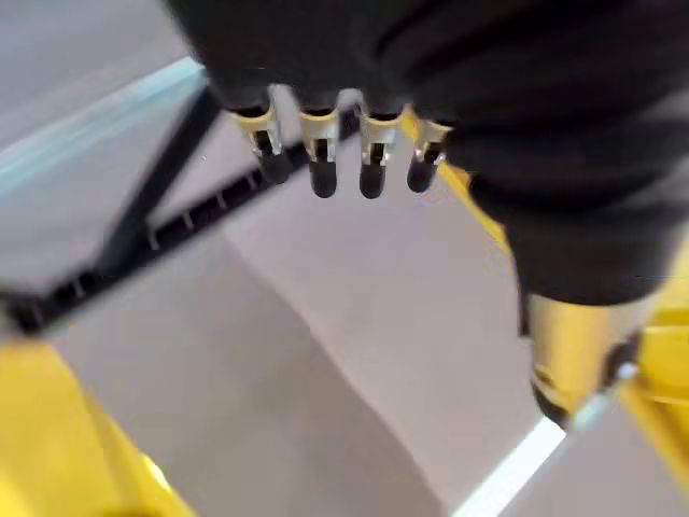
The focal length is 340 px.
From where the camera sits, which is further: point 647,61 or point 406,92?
point 406,92

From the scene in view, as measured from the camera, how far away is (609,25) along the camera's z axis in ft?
0.142

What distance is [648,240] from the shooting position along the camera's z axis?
0.068m

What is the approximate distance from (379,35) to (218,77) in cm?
5.1

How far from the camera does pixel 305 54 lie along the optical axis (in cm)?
7.4

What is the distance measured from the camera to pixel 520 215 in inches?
2.94

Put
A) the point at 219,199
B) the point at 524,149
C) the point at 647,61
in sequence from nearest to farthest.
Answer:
the point at 647,61 → the point at 524,149 → the point at 219,199

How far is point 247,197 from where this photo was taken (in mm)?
534

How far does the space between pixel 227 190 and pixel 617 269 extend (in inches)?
20.98

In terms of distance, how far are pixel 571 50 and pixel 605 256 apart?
45 millimetres

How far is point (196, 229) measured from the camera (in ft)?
1.594

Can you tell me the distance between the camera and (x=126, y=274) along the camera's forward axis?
449 millimetres

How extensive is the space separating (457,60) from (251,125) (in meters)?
0.148

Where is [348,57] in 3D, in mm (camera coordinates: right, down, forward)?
(0, -45, 69)

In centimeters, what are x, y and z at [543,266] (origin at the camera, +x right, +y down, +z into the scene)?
(4.8, -0.3, 8.3)

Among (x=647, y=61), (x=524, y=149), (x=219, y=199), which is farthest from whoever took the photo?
(x=219, y=199)

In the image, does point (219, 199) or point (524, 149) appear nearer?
point (524, 149)

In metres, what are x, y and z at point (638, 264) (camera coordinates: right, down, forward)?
(0.064, -0.003, 0.074)

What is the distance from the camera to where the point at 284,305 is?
0.684m

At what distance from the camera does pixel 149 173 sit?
35.0 cm

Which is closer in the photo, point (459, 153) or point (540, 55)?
point (540, 55)
